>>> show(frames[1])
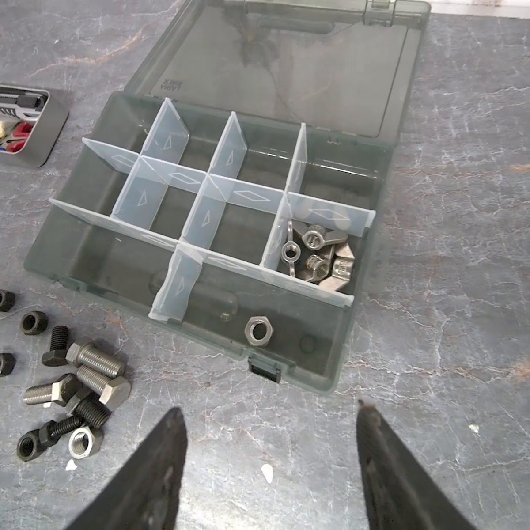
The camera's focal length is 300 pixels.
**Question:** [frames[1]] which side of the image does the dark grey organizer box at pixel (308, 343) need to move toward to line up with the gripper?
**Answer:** left

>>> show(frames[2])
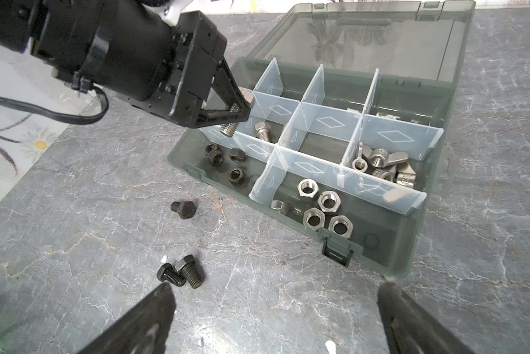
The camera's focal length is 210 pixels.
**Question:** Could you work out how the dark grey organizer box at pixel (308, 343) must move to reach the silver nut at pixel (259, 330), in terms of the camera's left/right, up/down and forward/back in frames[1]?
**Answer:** 0.043 m left, 0.009 m up, 0.007 m forward

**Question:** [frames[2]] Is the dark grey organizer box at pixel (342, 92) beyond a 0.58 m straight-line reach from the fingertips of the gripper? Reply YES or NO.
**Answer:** NO

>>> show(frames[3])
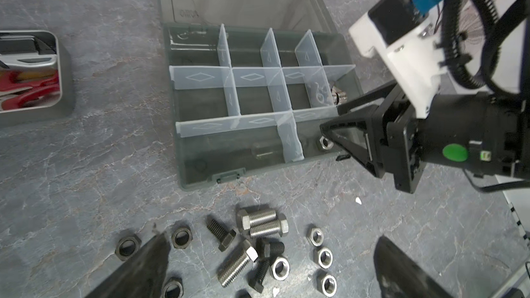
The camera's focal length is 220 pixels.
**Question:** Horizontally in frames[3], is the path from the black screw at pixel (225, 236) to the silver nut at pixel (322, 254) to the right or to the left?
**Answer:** right

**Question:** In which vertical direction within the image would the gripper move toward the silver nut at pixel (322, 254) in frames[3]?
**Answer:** down

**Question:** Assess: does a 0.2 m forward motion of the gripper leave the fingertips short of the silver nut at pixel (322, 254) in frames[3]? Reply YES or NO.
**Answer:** NO

